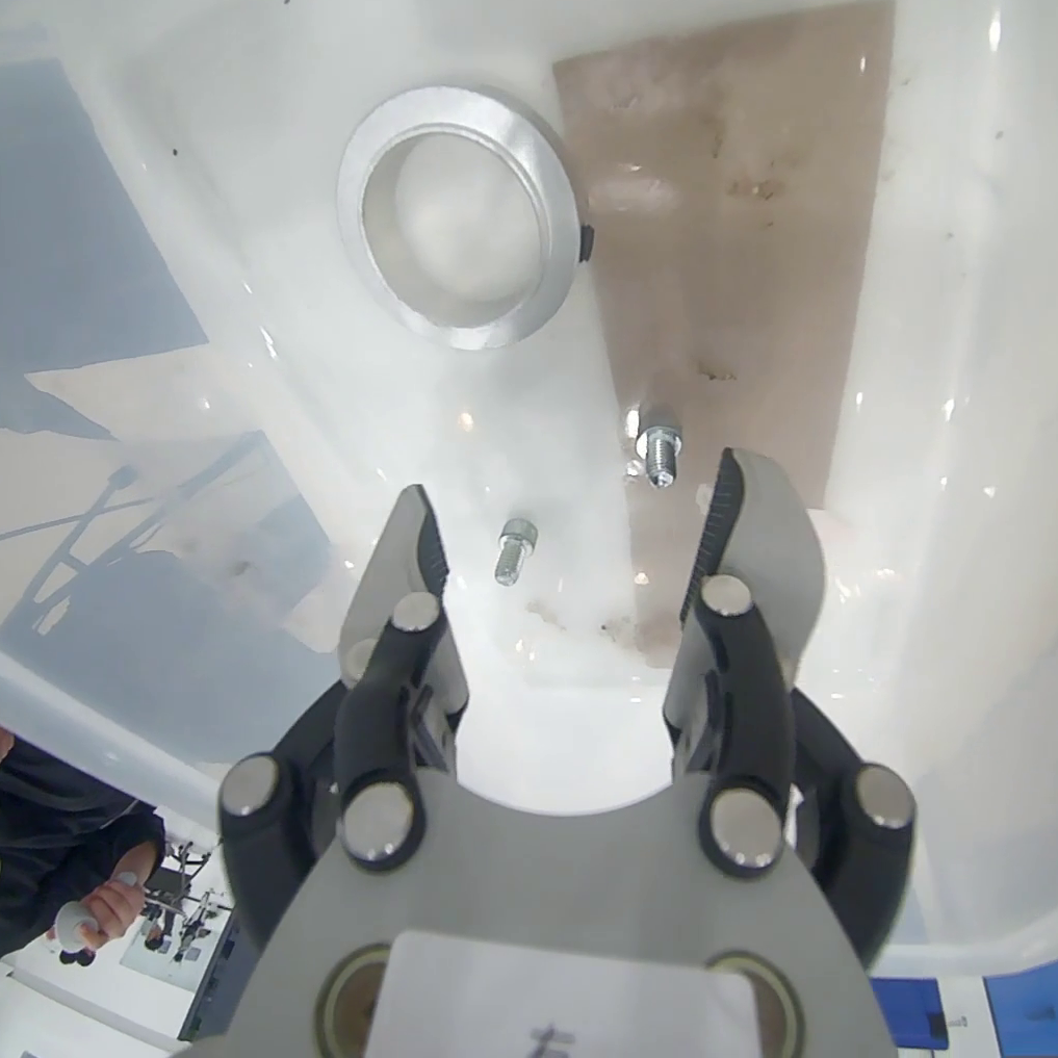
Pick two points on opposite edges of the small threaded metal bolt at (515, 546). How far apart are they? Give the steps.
Actual size ≈ 2.3 cm
Edges: (502, 583), (525, 519)
Size in pixels = √((525 - 502)² + (583 - 519)²) = 68 px
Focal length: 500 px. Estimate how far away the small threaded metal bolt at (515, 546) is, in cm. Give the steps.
Depth = focal length × actual size / size in pixels = 500 × 2.3 / 68 = 16.9 cm
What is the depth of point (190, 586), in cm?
11.0
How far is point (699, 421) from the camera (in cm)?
13.8
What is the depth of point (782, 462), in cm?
14.4
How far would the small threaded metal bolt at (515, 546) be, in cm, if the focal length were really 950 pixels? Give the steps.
Depth = focal length × actual size / size in pixels = 950 × 2.3 / 68 = 32.1 cm
